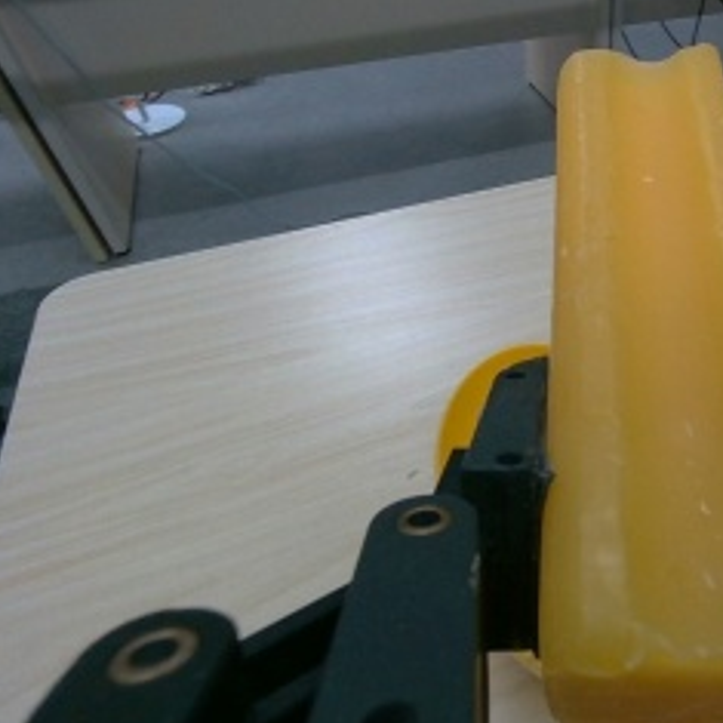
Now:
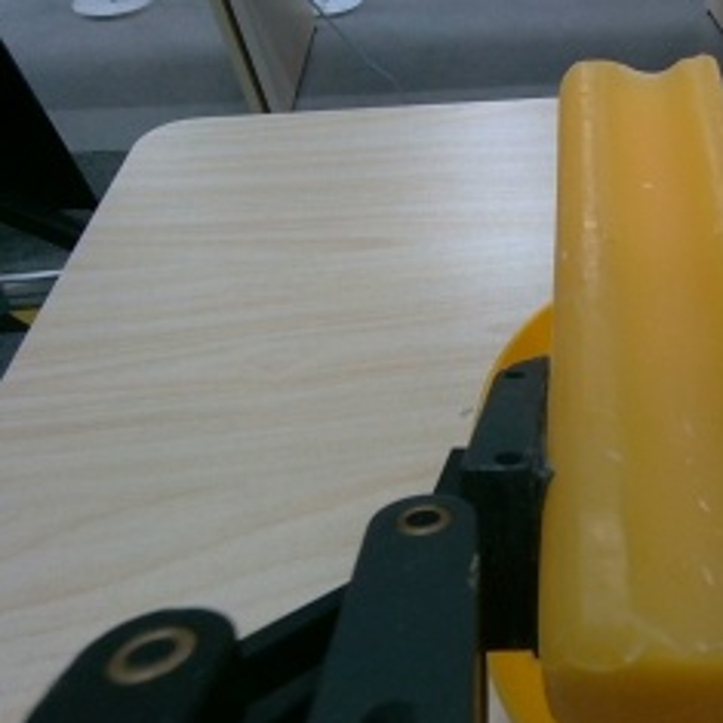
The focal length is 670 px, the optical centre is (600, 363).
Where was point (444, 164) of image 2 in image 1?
[340, 277]
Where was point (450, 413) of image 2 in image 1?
[400, 479]
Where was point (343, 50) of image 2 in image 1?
[173, 168]
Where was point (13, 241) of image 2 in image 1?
out of view
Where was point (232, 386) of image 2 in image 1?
[203, 497]
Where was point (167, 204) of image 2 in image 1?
[92, 355]
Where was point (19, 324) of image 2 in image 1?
out of view
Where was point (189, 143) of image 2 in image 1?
[95, 296]
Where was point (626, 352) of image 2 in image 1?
moved
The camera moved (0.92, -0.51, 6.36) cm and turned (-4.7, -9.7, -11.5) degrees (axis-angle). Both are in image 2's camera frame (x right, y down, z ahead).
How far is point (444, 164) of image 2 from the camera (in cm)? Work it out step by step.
Same point in image 1: (340, 277)
Lens distortion: small
Corrected for the turn = (340, 277) rotated by (4.7, 9.7, 11.5) degrees = (486, 188)
Shift in x = 486 - 444 = 42 px
Pixels from centre = 486 - 600 = -114 px
Depth = (focal length * move right - pixels from centre * move ahead) / shift = (670 * 0.92 - (-114) * 6.36) / 42 = (616.4 - (-725.04)) / 42 = 1341.44 / 42 = 31.9 cm
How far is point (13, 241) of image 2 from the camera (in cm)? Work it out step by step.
Same point in image 1: out of view, so can't triangulate
Depth: about 123.7 cm
